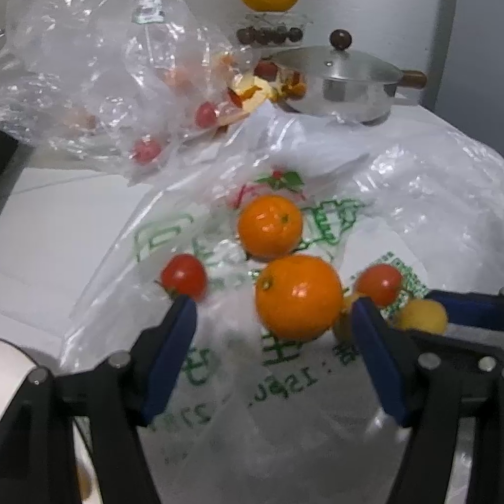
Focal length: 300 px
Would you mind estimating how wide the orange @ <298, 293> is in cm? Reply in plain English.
My estimate is 4.2 cm.

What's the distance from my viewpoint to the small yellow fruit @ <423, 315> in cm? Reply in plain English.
Approximately 12.8 cm.

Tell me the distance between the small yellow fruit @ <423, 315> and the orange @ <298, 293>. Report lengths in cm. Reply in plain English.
The distance is about 6.3 cm.

